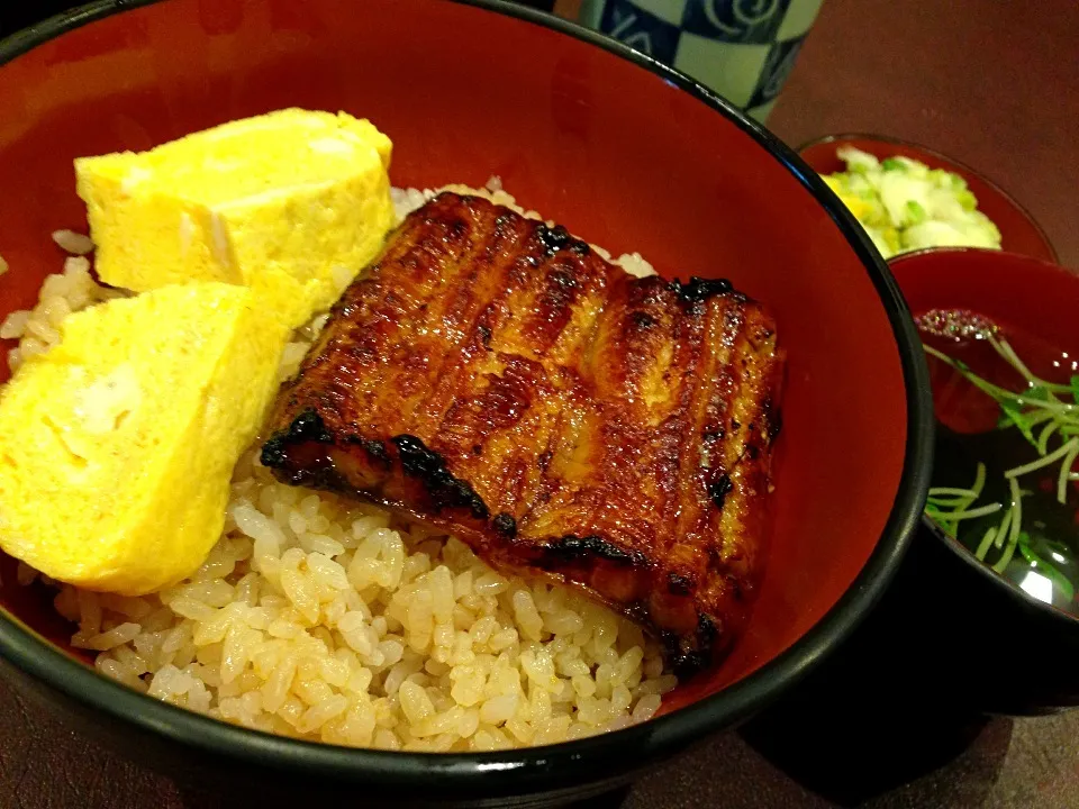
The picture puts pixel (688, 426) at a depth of 0.24 m.
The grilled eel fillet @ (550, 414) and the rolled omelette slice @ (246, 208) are 0.07 m apart.
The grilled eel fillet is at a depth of 0.23 m.
